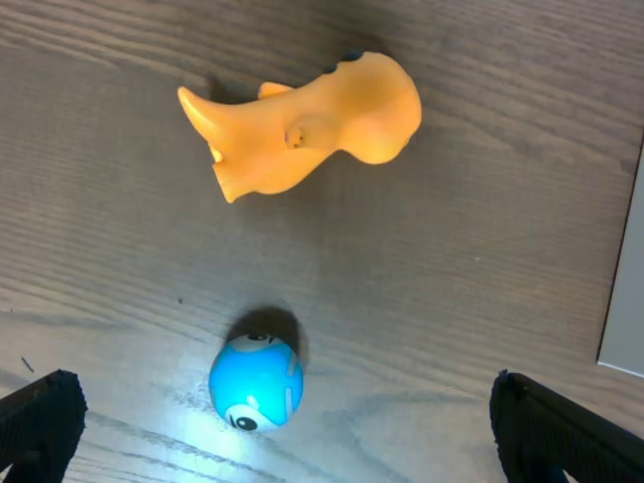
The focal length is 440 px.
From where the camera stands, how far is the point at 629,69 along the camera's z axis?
0.345 metres

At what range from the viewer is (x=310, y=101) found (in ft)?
0.845

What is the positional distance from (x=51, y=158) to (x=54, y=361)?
144mm

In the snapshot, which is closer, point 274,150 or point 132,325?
point 274,150

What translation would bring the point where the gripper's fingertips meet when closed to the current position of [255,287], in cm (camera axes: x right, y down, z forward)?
(-3.8, -0.1, 21.2)

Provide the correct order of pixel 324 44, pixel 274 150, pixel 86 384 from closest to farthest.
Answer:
1. pixel 274 150
2. pixel 86 384
3. pixel 324 44

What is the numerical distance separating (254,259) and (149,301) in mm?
79

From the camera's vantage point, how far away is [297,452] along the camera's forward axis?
304 millimetres

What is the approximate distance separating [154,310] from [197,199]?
0.084 meters

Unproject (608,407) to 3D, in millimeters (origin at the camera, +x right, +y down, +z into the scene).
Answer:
(205, 119, 331)

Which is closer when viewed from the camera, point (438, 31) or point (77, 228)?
point (77, 228)

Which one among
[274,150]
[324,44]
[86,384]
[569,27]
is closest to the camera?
[274,150]

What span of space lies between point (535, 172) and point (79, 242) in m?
0.334

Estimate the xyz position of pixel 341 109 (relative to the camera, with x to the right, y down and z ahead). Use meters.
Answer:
(0.011, -0.078, 0.258)

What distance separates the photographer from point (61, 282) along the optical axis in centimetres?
29.1

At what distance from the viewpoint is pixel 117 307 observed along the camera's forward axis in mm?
295

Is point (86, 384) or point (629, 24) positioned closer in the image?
point (86, 384)

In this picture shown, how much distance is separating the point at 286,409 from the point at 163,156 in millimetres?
192

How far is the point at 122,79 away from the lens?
303mm

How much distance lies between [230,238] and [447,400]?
0.193 meters

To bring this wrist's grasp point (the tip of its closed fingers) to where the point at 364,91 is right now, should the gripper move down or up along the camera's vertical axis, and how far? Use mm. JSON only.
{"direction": "up", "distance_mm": 122}

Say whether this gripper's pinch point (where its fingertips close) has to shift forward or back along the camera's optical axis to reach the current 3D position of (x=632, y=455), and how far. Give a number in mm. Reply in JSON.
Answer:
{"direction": "back", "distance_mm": 31}

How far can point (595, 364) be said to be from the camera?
0.331m

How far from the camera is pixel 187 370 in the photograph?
29.8 centimetres

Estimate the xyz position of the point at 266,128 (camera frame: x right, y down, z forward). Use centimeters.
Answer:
(-3.3, -6.6, 25.2)

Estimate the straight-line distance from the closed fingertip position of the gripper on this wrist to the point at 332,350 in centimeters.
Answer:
22.1

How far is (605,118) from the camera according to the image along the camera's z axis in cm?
34.1
